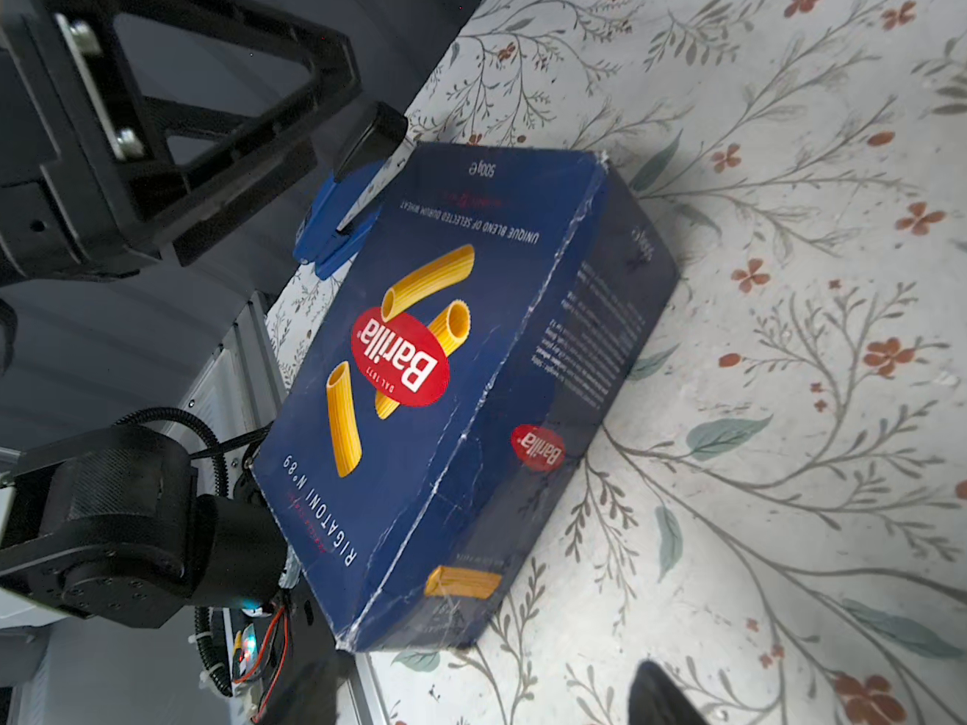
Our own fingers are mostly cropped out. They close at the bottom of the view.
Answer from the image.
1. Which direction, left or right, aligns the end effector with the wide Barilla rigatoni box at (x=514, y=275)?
right
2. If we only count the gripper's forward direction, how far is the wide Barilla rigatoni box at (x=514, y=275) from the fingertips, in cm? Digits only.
12.9
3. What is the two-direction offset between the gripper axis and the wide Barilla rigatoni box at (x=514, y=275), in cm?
1.5 to the right and 4.4 up
